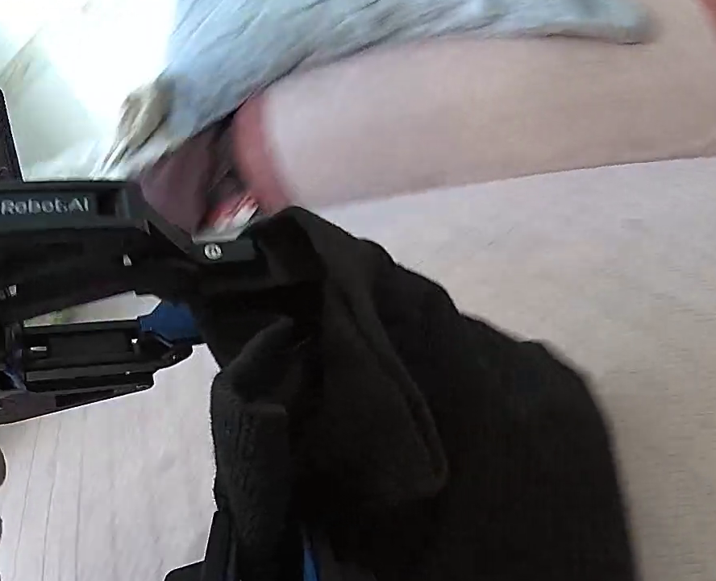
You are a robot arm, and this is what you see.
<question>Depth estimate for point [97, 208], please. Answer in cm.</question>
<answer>about 11.7 cm</answer>
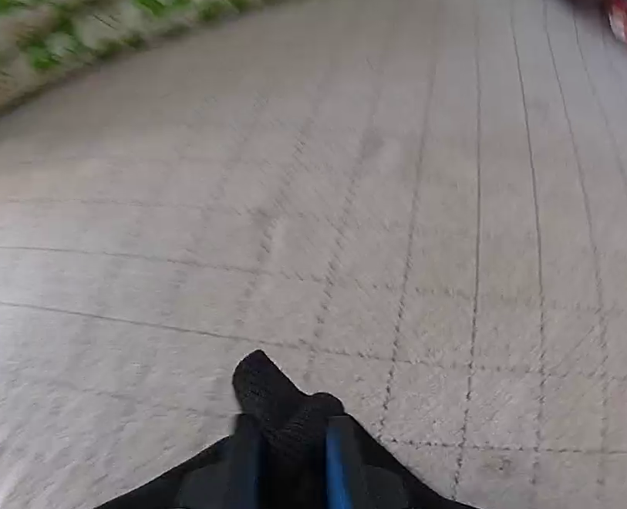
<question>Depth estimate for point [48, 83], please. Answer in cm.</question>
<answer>about 30.9 cm</answer>
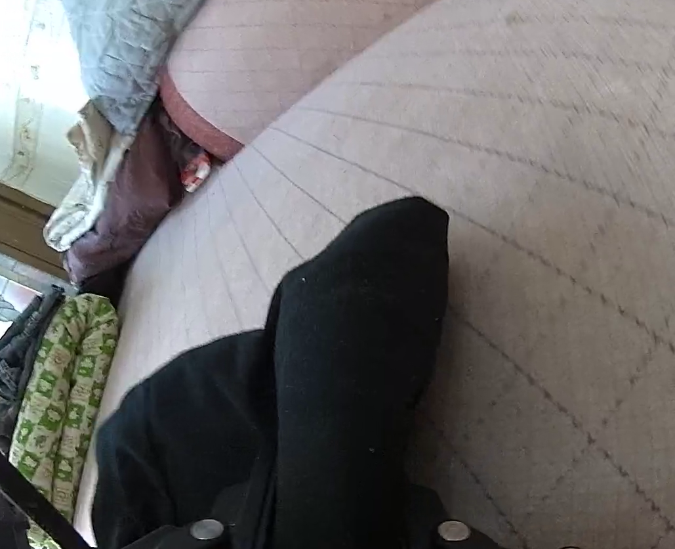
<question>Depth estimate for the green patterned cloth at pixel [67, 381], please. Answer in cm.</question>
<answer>about 56.7 cm</answer>
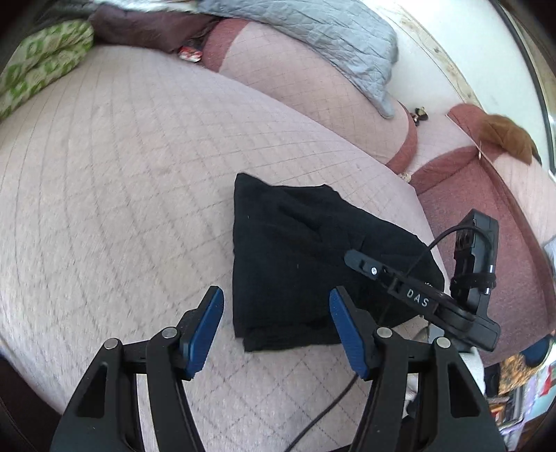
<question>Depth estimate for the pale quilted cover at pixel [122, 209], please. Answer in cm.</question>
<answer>about 15.8 cm</answer>
